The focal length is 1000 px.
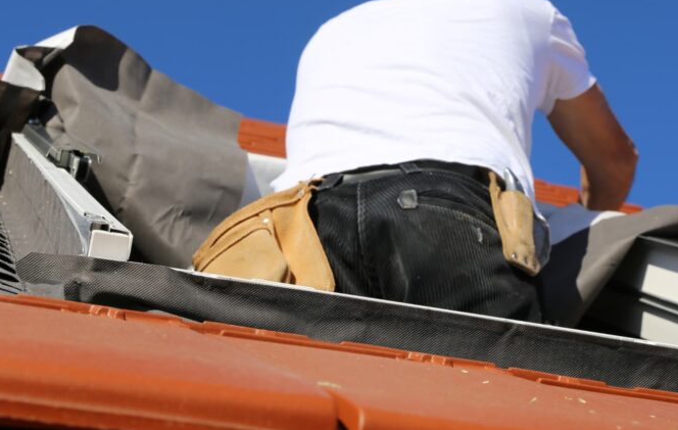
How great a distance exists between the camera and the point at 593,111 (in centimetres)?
282

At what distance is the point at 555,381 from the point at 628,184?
6.06ft

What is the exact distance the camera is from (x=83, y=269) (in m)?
1.42

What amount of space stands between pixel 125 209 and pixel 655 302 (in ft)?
4.49

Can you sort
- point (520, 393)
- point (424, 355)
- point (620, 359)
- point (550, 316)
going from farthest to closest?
point (550, 316) → point (620, 359) → point (424, 355) → point (520, 393)

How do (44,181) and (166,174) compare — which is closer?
(44,181)

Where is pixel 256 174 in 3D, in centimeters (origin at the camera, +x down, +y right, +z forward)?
(-12, -23, 284)

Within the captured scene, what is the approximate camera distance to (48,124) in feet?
8.86

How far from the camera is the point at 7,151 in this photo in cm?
281

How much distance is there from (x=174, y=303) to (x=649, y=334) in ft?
5.18

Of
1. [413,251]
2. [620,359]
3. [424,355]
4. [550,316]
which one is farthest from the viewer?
[550,316]

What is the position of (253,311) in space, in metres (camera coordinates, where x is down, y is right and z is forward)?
(0.15, -0.13, 1.52)

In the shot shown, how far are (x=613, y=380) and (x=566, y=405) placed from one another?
0.74 m

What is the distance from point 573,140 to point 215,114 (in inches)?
41.4

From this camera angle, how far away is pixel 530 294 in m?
2.02

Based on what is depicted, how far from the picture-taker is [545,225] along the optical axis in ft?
7.14

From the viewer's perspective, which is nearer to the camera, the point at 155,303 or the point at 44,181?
the point at 155,303

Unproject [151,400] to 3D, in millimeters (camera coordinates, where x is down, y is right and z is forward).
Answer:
(124, -125, 667)

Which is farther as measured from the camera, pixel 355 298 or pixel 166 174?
pixel 166 174

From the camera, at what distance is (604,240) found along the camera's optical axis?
2515mm

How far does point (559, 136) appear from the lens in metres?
2.93

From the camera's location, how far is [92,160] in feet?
7.78

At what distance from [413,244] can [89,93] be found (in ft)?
3.74
